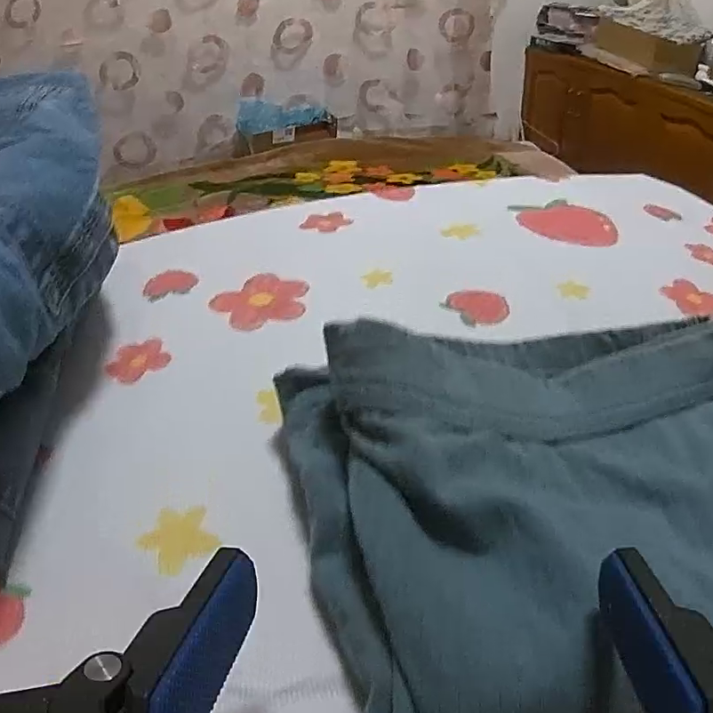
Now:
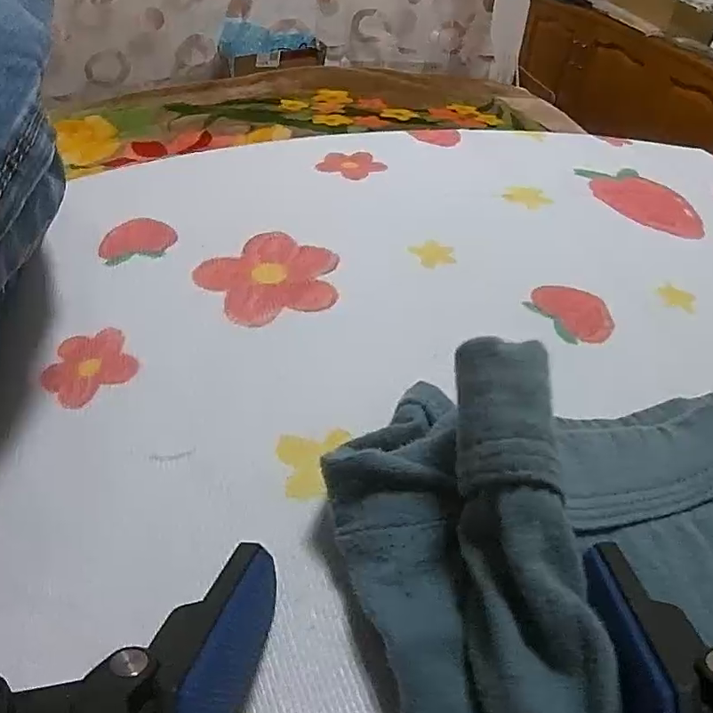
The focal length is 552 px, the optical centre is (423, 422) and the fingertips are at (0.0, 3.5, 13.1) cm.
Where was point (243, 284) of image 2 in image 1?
[242, 307]
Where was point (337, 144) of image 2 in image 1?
[316, 207]
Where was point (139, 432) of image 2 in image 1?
[173, 394]
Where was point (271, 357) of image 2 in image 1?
[259, 348]
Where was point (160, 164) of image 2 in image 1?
[184, 232]
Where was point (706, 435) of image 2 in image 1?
[551, 373]
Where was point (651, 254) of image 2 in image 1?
[560, 261]
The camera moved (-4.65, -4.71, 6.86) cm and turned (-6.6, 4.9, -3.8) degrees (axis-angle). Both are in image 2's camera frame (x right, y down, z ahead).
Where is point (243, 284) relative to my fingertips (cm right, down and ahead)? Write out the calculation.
Match in image 1: (242, 307)
Lens distortion: small
Corrected for the turn = (242, 307) rotated by (6.6, -4.9, 3.8) degrees = (192, 219)
Shift in y = 219 − 284 = -65 px
Pixels from centre = 219 − 422 = -203 px
Depth = (focal length × move down − pixels from centre × move ahead) / shift = (552 × (-4.71) − (-203) × 6.86) / (-65) = (-2599.92 − (-1392.58)) / (-65) = -1207.34 / (-65) = 18.6 cm
Right of the camera ≈ -6.5 cm
Down from the camera ≈ -4.9 cm
From the fingertips = (right, down, depth) − fingertips = (-6.5, -4.9, 18.6) − (0.0, 3.5, 13.1) = (-6.5, -8.4, 5.5) cm
Is that point where the fingertips would close? no
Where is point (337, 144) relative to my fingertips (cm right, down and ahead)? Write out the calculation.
Match in image 1: (316, 207)
Lens distortion: significant, but it mostly cancels in the depth
Corrected for the turn = (316, 207) rotated by (6.6, -4.9, 3.8) degrees = (277, 116)
Shift in x = 277 − 337 = -60 px
Pixels from centre = 277 − 423 = -146 px
Depth = (focal length × move right − pixels from centre × move ahead) / shift = (552 × (-4.65) − (-146) × 6.86) / (-60) = (-2566.8 − (-1001.56)) / (-60) = -1565.24 / (-60) = 26.1 cm
Right of the camera ≈ -4.6 cm
Down from the camera ≈ -14.5 cm
From the fingertips = (right, down, depth) − fingertips = (-4.6, -14.5, 26.1) − (0.0, 3.5, 13.1) = (-4.6, -18.0, 13.0) cm
Is that point where the fingertips would close? no
